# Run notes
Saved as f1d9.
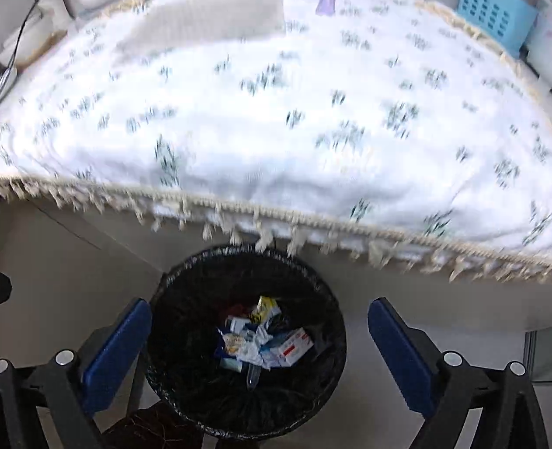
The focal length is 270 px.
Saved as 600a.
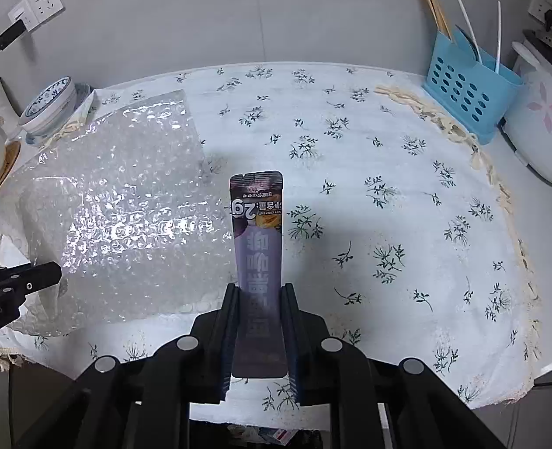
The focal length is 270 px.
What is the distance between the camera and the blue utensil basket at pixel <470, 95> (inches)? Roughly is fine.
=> Looking through the camera, the blue utensil basket at pixel <470, 95> is about 12 inches away.
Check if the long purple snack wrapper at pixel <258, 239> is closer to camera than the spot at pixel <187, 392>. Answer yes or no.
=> No.
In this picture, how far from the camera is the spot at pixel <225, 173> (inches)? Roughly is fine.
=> The spot at pixel <225, 173> is at a depth of 13 inches.
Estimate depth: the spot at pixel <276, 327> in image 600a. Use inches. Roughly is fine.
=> The estimated depth of the spot at pixel <276, 327> in image 600a from the camera is 5 inches.
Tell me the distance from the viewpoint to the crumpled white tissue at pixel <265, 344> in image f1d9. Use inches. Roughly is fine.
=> The camera depth at the crumpled white tissue at pixel <265, 344> in image f1d9 is 19 inches.
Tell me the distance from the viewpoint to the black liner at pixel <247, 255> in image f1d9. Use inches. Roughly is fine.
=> Looking through the camera, the black liner at pixel <247, 255> in image f1d9 is about 15 inches away.
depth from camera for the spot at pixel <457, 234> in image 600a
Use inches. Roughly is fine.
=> Along the camera's viewing axis, the spot at pixel <457, 234> in image 600a is 11 inches out.
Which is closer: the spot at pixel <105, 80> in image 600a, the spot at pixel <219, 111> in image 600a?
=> Of the spot at pixel <105, 80> in image 600a and the spot at pixel <219, 111> in image 600a, the shallower in depth is the spot at pixel <219, 111> in image 600a.
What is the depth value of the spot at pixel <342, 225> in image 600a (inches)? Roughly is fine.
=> The range from the camera to the spot at pixel <342, 225> in image 600a is 11 inches.
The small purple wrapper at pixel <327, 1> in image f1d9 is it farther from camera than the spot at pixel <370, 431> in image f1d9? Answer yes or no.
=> No.
